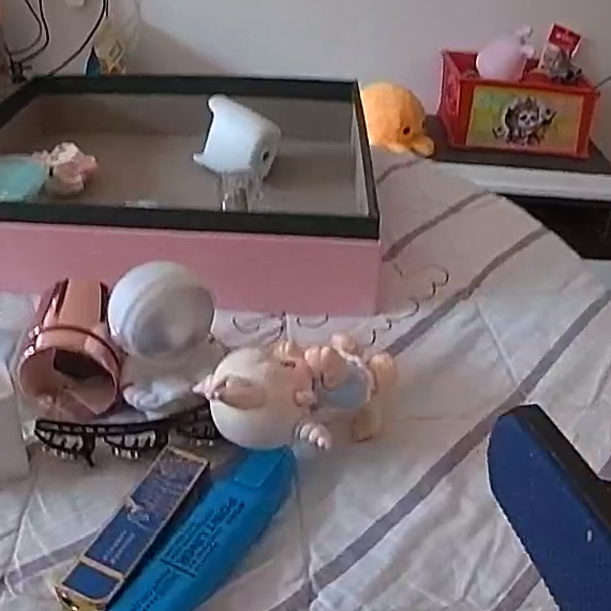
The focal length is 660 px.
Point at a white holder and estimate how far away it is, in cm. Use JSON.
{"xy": [240, 140], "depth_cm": 45.9}
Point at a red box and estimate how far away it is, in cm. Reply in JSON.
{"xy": [515, 116], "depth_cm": 127.9}
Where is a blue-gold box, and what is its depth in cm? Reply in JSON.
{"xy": [157, 498], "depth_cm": 23.4}
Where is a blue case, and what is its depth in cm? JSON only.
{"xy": [240, 503], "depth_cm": 23.0}
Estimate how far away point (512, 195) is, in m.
1.178
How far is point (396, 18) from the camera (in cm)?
143.6
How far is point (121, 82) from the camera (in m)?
0.554
